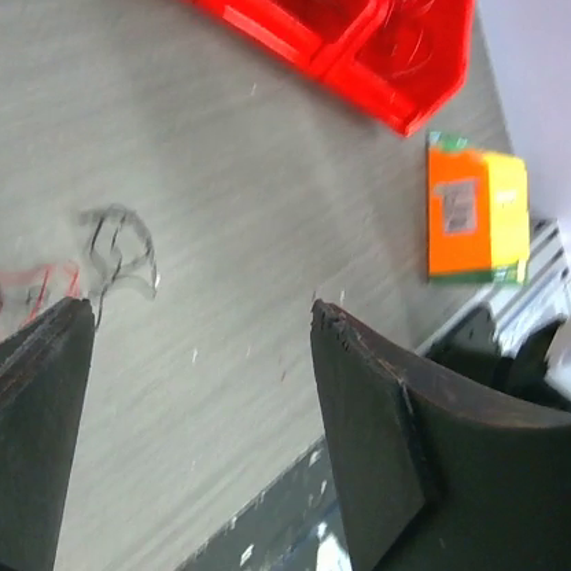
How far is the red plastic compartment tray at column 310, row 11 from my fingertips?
I estimate 37.9 cm.
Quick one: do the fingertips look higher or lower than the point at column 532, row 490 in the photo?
In the photo, the fingertips appear higher than the point at column 532, row 490.
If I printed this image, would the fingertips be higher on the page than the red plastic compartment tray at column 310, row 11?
No.
